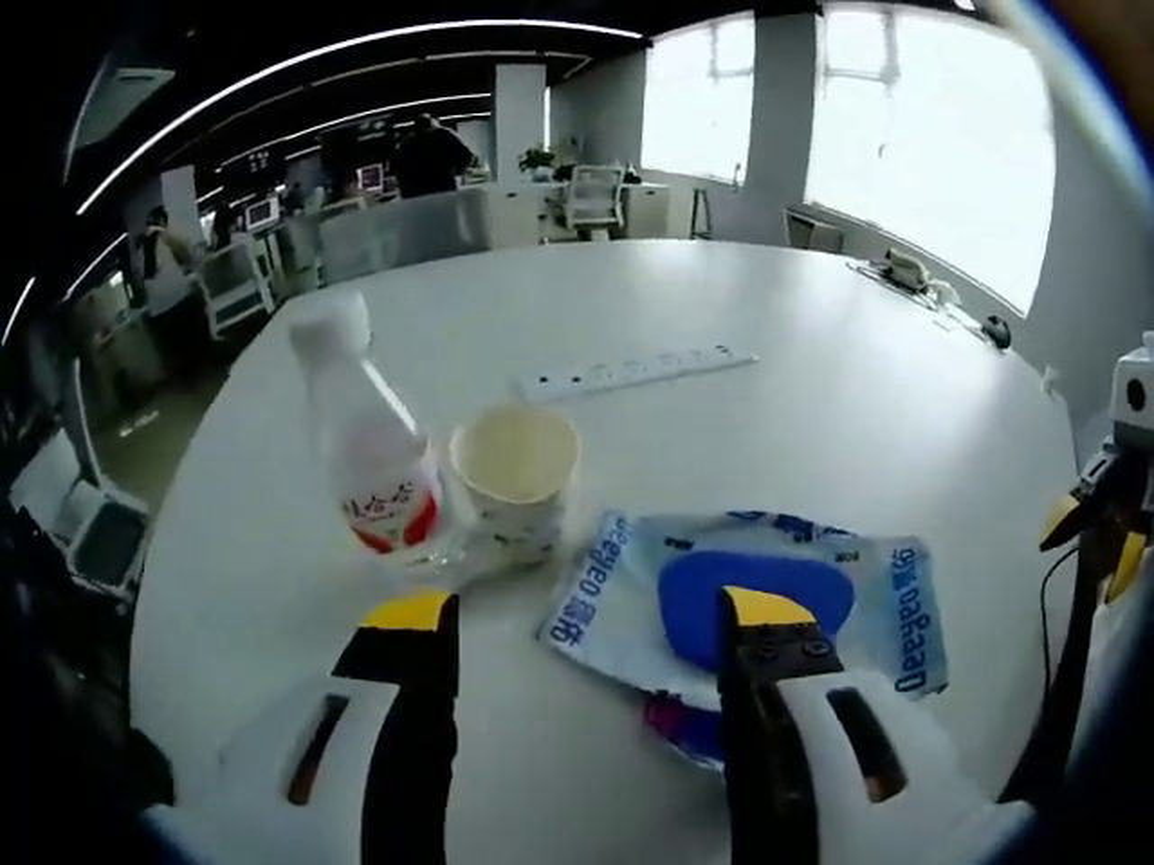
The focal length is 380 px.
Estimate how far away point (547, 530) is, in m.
0.200
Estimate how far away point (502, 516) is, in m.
0.180
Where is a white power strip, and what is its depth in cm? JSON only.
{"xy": [550, 386], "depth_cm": 37.8}
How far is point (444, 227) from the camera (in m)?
0.801
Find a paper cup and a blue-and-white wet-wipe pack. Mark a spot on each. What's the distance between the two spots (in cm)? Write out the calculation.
Paper cup: at (514, 458), depth ≈ 22.9 cm
Blue-and-white wet-wipe pack: at (606, 622), depth ≈ 18.6 cm
Difference across the image ≈ 10.2 cm
Depth difference = 22.9 − 18.6 = 4.3 cm
Straight-line distance = √(difference across the image² + depth difference²) = √(10.2² + 4.3²) = 11.1 cm
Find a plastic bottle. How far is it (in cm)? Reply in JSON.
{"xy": [379, 458], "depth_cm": 13.4}
